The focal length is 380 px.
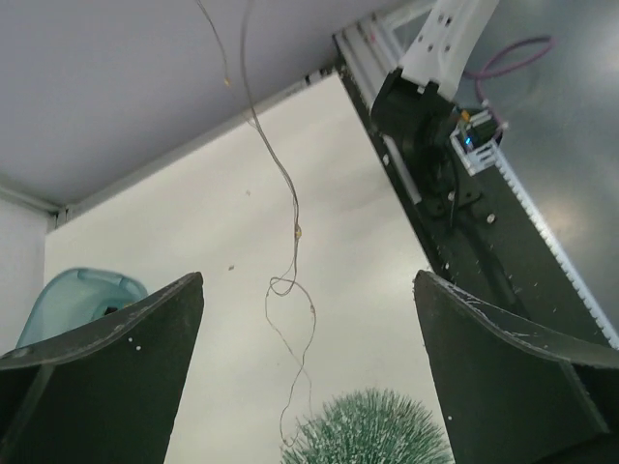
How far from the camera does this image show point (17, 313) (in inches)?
28.00

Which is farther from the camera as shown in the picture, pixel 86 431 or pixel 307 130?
pixel 307 130

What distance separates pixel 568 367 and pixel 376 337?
0.447m

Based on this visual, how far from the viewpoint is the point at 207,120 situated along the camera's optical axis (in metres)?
0.768

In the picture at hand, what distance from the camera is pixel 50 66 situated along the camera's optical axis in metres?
0.593

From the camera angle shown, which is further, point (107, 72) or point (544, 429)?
point (107, 72)

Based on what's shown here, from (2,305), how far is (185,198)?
39.1cm

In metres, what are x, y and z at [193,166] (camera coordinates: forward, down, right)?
(0.720, -0.130, -0.227)

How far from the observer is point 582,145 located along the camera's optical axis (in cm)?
47.5

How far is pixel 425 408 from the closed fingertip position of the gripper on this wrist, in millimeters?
374

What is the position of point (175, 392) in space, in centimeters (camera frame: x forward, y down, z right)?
(12.0, 5.0, -4.4)

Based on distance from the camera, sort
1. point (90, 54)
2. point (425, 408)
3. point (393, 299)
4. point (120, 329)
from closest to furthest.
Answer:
1. point (120, 329)
2. point (425, 408)
3. point (393, 299)
4. point (90, 54)

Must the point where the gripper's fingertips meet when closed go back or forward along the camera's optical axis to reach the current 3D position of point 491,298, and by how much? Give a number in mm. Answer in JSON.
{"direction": "forward", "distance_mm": 304}

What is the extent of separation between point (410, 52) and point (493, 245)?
0.826 feet

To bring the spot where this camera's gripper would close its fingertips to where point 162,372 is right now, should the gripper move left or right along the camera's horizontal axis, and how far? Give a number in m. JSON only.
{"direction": "left", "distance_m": 0.042}

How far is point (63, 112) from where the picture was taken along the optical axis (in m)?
0.668

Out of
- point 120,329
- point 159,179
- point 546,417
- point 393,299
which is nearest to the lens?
point 546,417

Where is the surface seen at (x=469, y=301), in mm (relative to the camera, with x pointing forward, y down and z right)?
(110, 19, 46)

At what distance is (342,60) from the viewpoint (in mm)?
691

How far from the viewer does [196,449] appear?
0.529 metres

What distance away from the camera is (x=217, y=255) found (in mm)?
628

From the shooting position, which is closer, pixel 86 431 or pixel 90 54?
pixel 86 431

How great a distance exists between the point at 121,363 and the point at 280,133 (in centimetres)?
62.0

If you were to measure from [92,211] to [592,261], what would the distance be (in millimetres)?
865

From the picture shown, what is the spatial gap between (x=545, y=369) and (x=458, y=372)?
1.66 inches

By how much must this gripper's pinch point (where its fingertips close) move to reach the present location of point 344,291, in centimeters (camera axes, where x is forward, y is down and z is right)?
(37.9, 6.1, 4.6)

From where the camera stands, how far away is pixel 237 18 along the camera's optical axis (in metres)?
0.609
